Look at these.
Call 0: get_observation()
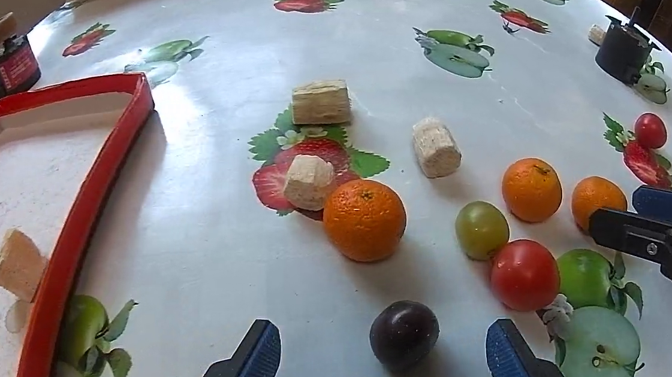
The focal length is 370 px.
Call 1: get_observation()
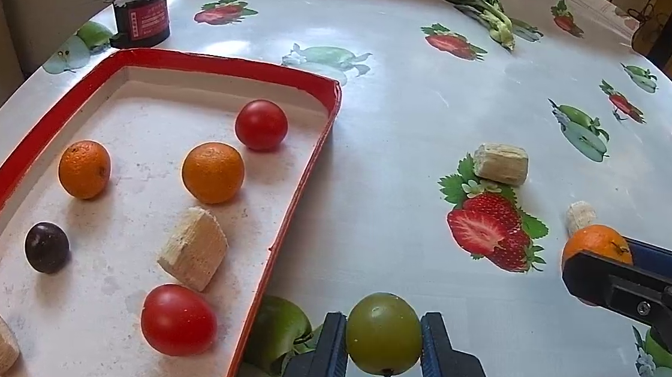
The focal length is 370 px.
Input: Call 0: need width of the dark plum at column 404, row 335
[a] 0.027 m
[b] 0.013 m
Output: a
